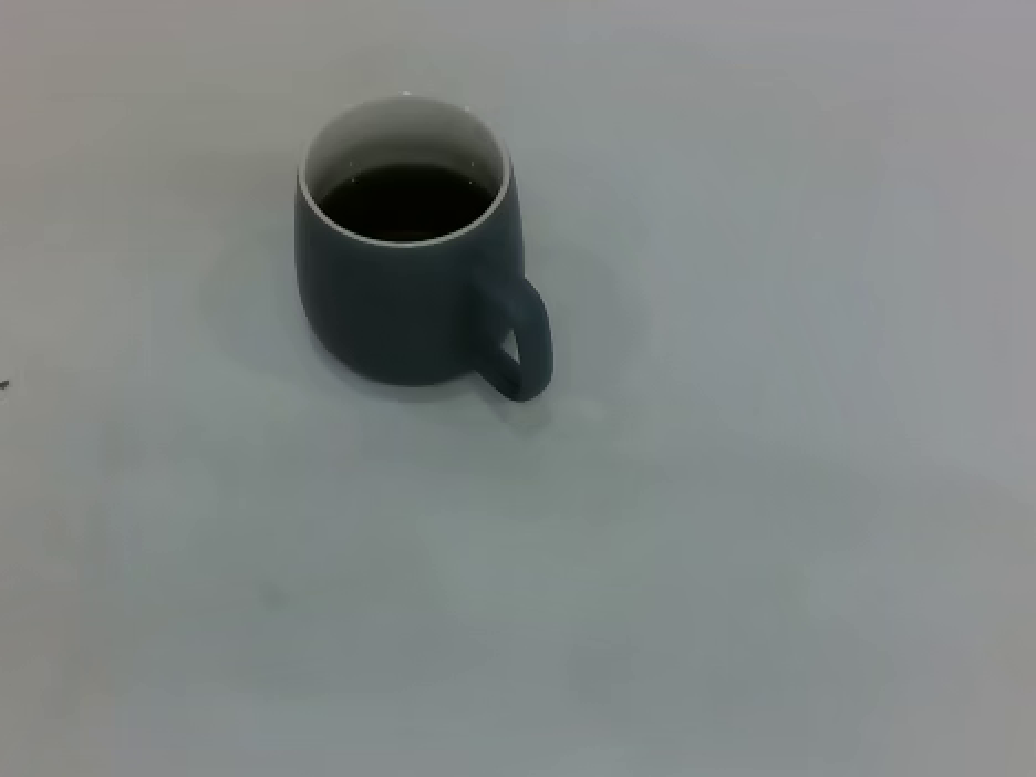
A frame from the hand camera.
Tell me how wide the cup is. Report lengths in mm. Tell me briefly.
In reality, the cup is 93mm wide.
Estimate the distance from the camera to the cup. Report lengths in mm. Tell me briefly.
The camera sees the cup at a depth of 505mm.
